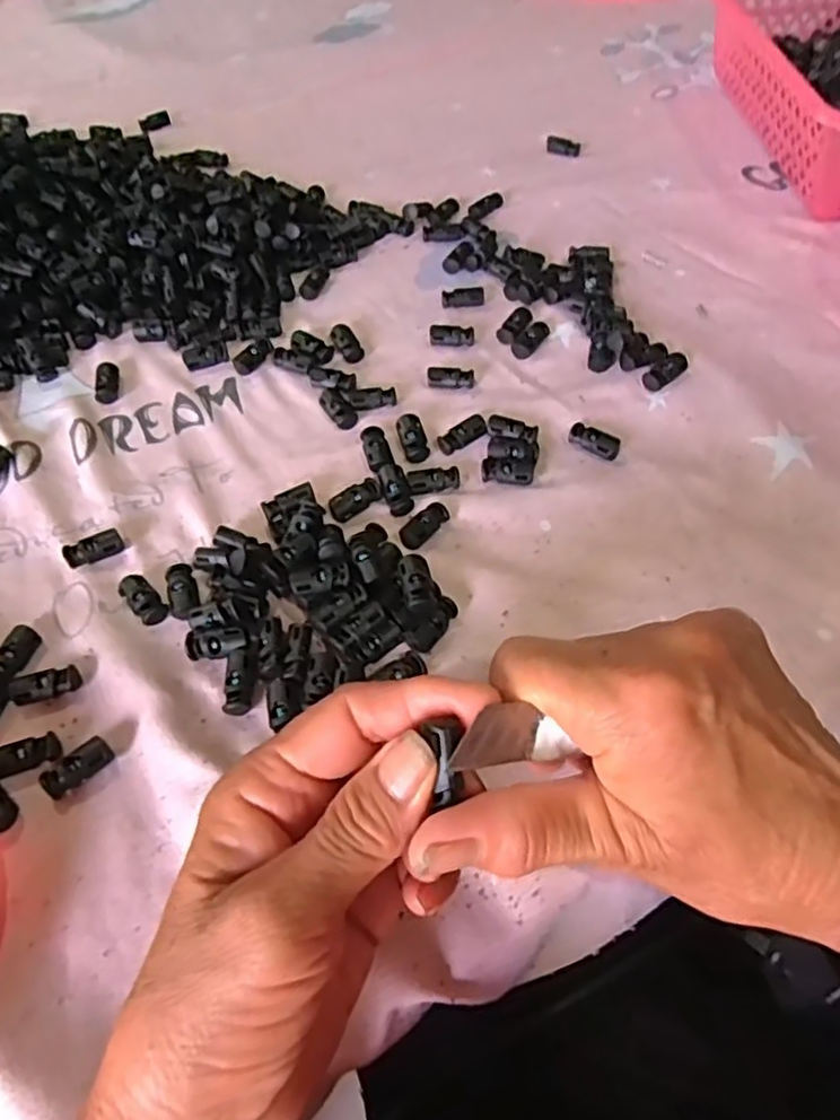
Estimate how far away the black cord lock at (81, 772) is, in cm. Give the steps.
Edge pixels: (44, 791), (109, 745)
Physical size ≈ 3.2 cm
Size in the image = √((109 − 44)² + (791 − 745)²) = 80 px
Focal length ≈ 720 px
Depth = focal length × physical size / size in the image = 720 × 3.2 / 80 = 28.8 cm
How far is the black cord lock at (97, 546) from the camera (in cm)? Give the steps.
Edge pixels: (65, 560), (122, 537)
Physical size ≈ 3.0 cm
Size in the image = √((122 − 65)² + (560 − 537)²) = 61 px
Depth = focal length × physical size / size in the image = 720 × 3.0 / 61 = 35.4 cm
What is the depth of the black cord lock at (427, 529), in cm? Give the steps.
Edge pixels: (402, 544), (445, 506)
Physical size ≈ 2.9 cm
Size in the image = √((445 − 402)² + (544 − 506)²) = 57 px
Depth = focal length × physical size / size in the image = 720 × 2.9 / 57 = 36.6 cm
